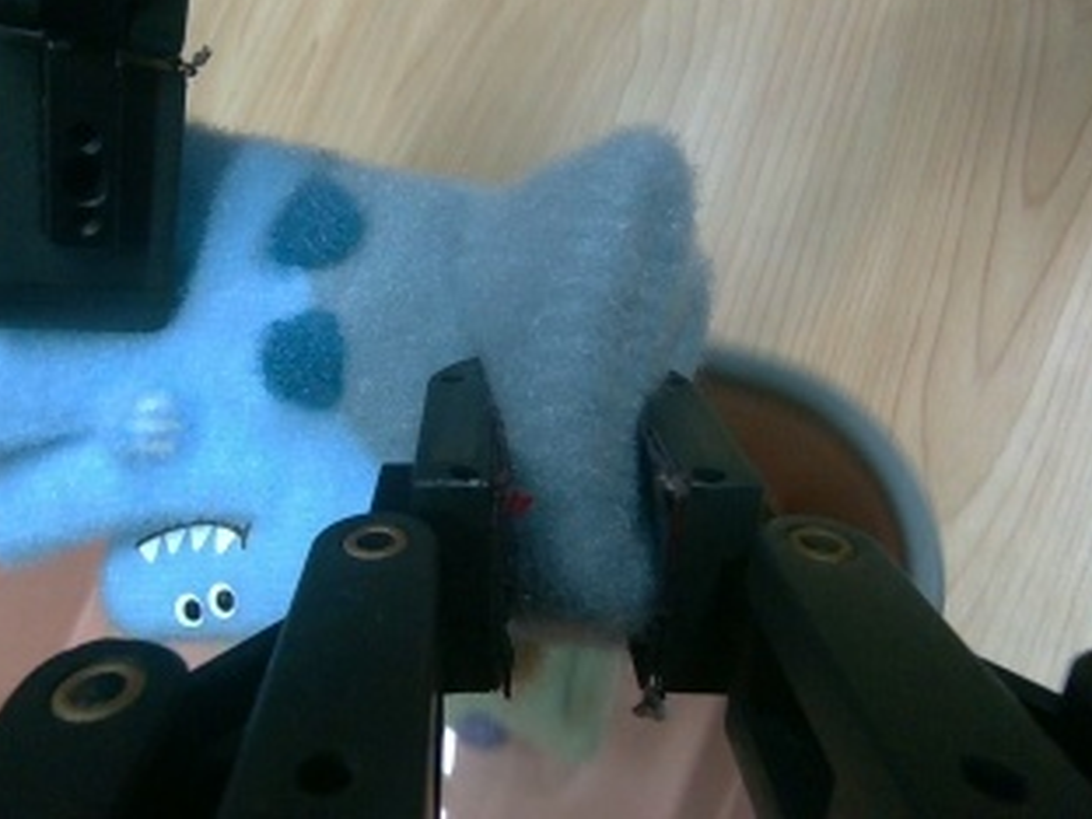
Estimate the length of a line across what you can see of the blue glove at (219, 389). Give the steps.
Physical span ≈ 8.1 cm
Edges: (199, 636), (241, 137)
Span in pixels = √((241 - 199)² + (636 - 137)²) = 501 px
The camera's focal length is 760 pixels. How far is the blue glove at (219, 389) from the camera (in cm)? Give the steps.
Depth = focal length × physical span / span in pixels = 760 × 8.1 / 501 = 12.3 cm
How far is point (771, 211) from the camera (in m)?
0.231
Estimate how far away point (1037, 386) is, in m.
0.190
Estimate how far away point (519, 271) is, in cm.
9.7
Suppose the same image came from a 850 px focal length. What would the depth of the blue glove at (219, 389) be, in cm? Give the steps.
Depth = focal length × physical span / span in pixels = 850 × 8.1 / 501 = 13.7 cm
